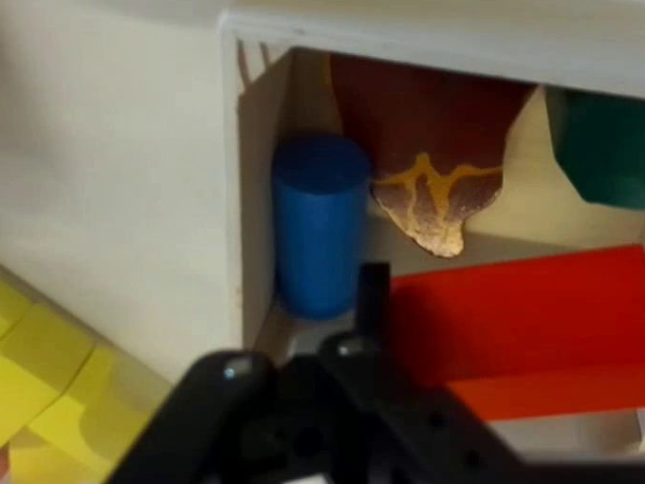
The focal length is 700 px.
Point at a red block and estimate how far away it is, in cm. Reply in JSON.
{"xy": [531, 354], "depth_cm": 14.8}
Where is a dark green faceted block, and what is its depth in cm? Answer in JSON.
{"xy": [631, 150], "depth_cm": 18.0}
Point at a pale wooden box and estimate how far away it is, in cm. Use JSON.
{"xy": [512, 36], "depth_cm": 16.3}
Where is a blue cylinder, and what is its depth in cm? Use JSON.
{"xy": [322, 234], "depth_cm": 20.4}
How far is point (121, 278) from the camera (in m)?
0.274
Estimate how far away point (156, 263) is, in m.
0.268
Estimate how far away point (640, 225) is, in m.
0.234
